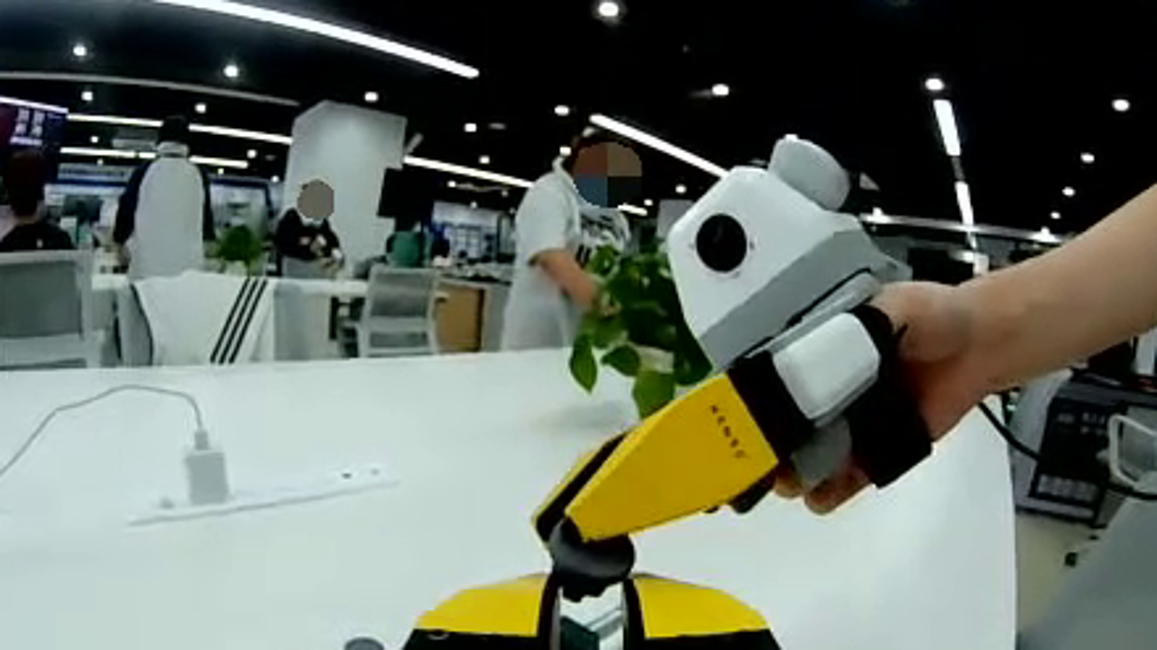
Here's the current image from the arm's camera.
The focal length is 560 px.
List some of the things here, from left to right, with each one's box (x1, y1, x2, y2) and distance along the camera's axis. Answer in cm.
- white power strip: [129, 463, 397, 526]; 50.1 cm
- white charger plug: [184, 429, 231, 508]; 40.1 cm
- gray mesh office chair: [355, 266, 439, 358]; 319.3 cm
- green potted plant: [568, 247, 710, 418]; 79.8 cm

